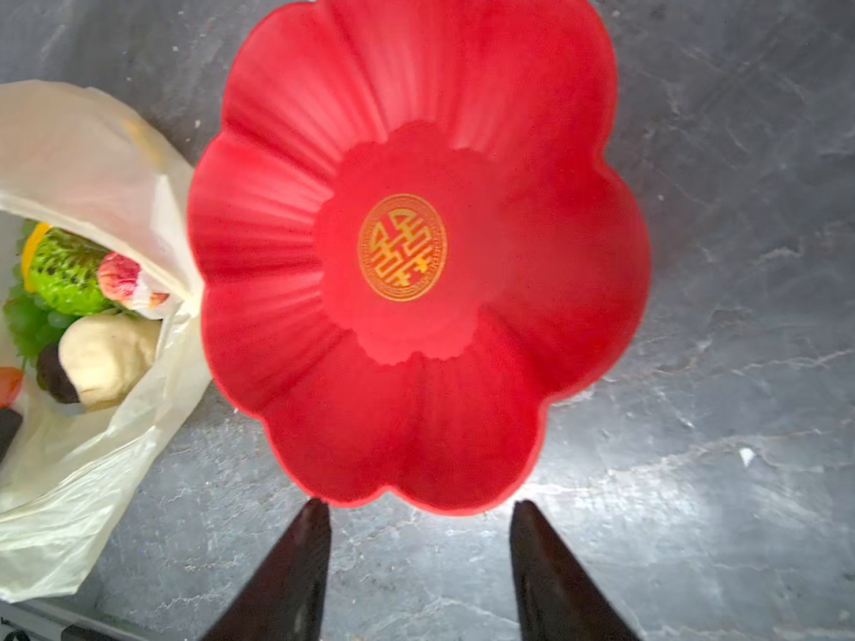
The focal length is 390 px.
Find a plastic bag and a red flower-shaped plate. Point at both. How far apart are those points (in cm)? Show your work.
Plastic bag: pixel (35, 149), depth ≈ 22.5 cm
Red flower-shaped plate: pixel (419, 235), depth ≈ 22.9 cm
Gap across the image ≈ 22.8 cm
Depth gap = 22.9 − 22.5 = 0.4 cm
Total distance = √(gap across the image² + depth gap²) = √(22.8² + 0.4²) = 22.8 cm
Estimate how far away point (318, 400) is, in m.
0.24
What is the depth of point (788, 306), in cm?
15.5
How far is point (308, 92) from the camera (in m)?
0.23
